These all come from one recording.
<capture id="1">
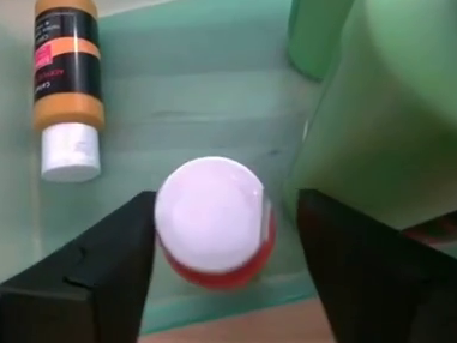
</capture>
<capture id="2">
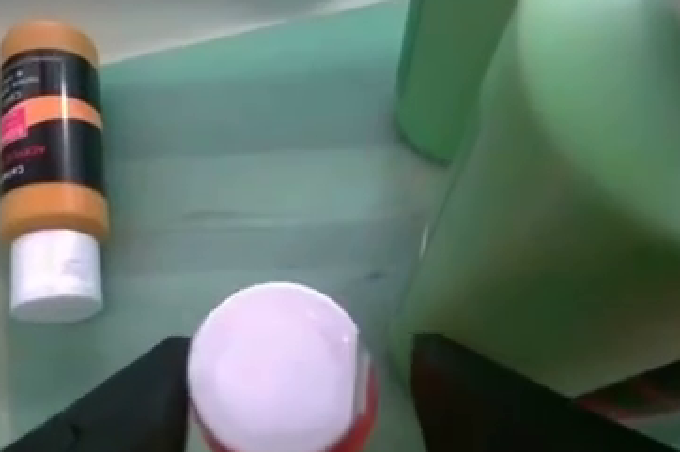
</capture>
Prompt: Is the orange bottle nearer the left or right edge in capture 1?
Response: left

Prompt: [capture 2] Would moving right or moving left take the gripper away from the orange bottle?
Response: right

